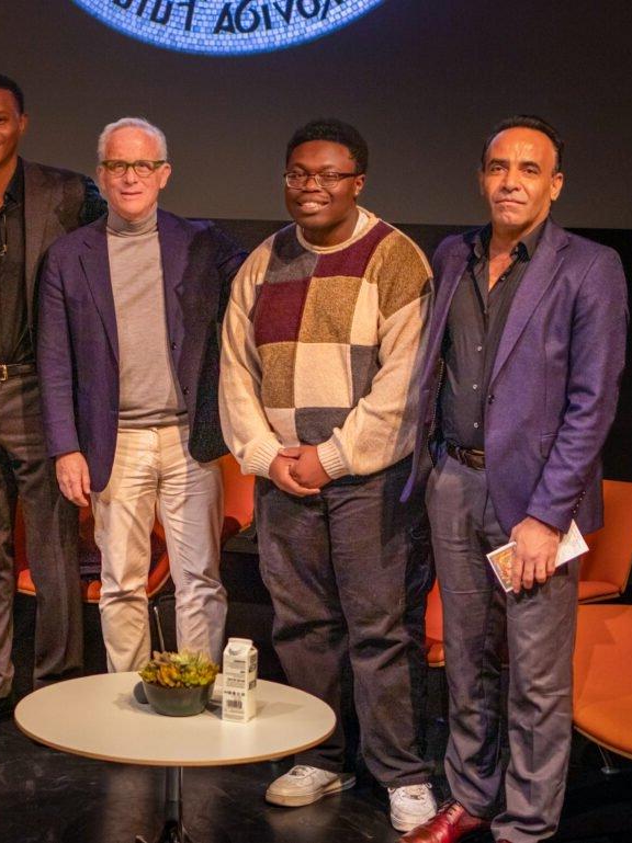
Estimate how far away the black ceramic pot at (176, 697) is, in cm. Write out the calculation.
Edge pixels: (144, 698), (210, 702)
True size ~ 15.5 cm
Size in the image = sqrt((210 - 144)**2 + (702 - 698)**2) = 66 px
Focal length ~ 1420 px
Depth = focal length * true size / size in the image = 1420 * 15.5 / 66 = 333.5 cm
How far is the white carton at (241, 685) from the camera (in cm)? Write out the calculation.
Edge pixels: (241, 638), (238, 722)
True size ~ 19.7 cm
Size in the image = sqrt((241 - 238)**2 + (722 - 638)**2) = 84 px
Depth = focal length * true size / size in the image = 1420 * 19.7 / 84 = 333.0 cm
